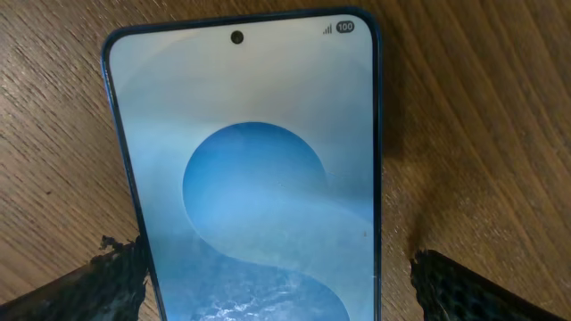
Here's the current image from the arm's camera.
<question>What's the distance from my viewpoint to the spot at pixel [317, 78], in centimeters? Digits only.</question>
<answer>8.2</answer>
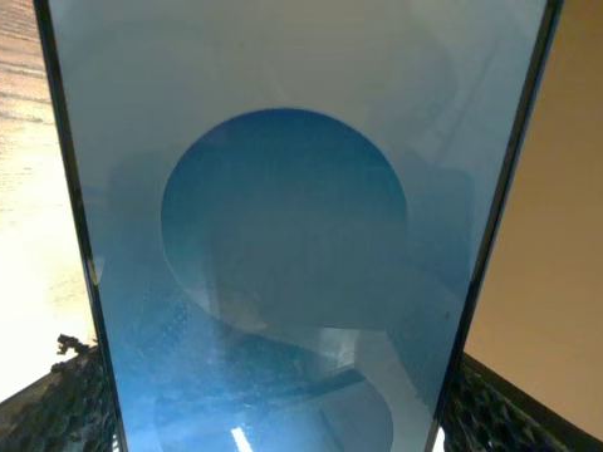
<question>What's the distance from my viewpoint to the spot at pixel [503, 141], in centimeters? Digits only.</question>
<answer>7.2</answer>
